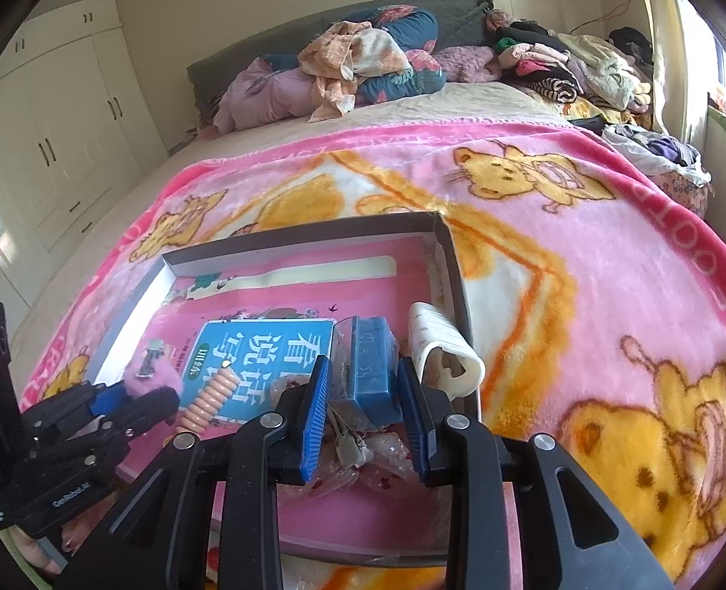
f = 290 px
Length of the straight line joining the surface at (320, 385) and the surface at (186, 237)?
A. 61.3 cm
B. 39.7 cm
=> B
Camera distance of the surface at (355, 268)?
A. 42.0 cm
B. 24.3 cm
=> B
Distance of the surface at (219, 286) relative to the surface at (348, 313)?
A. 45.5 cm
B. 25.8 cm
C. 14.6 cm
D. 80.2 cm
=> C
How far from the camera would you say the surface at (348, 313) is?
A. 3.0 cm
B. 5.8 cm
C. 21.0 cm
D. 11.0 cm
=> C
